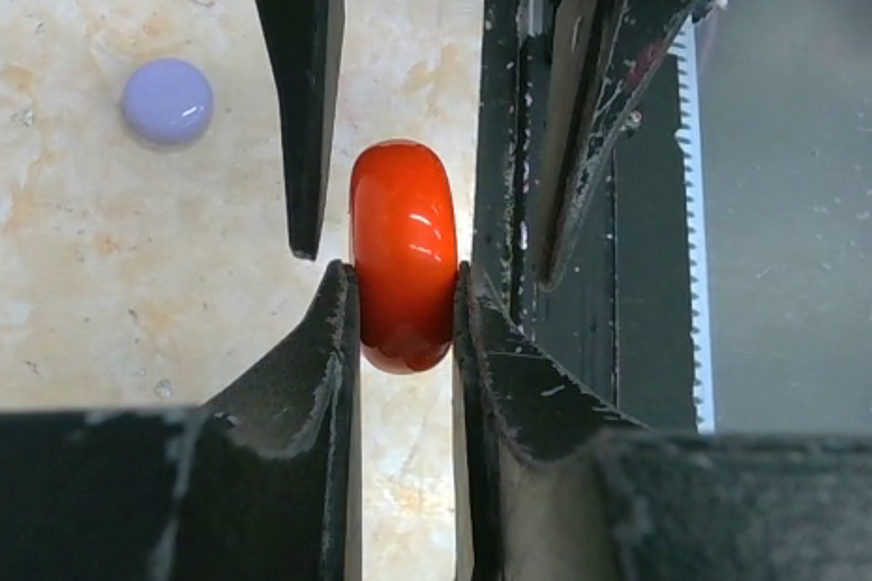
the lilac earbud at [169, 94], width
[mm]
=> It's about 49 mm across.
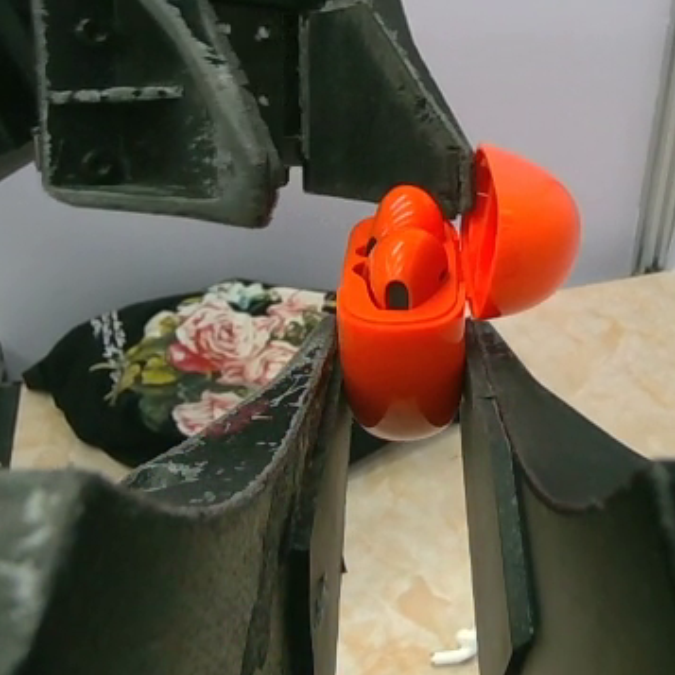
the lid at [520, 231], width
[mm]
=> It's about 20 mm across.
